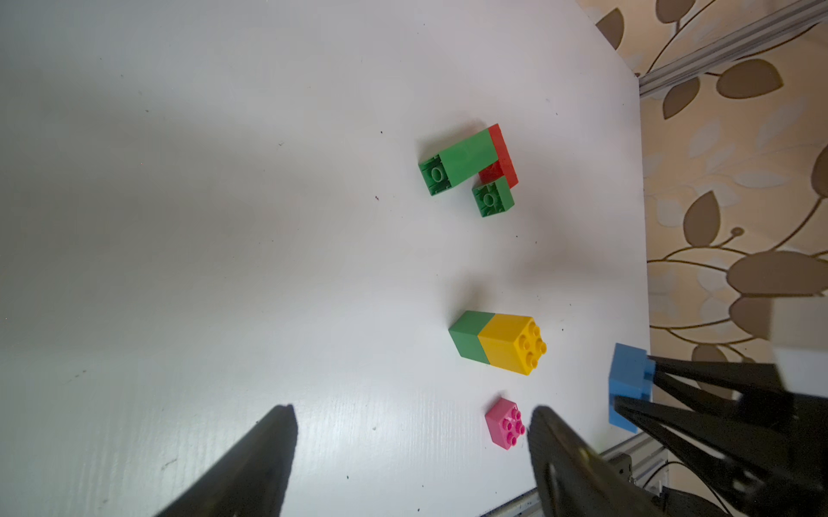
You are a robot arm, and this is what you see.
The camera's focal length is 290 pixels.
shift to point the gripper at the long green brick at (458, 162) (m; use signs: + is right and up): (0.041, 0.043)
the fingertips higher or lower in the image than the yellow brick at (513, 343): lower
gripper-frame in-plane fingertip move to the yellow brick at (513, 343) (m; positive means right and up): (0.078, -0.069)
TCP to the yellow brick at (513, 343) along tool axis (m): 0.110
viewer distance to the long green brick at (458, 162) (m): 0.262
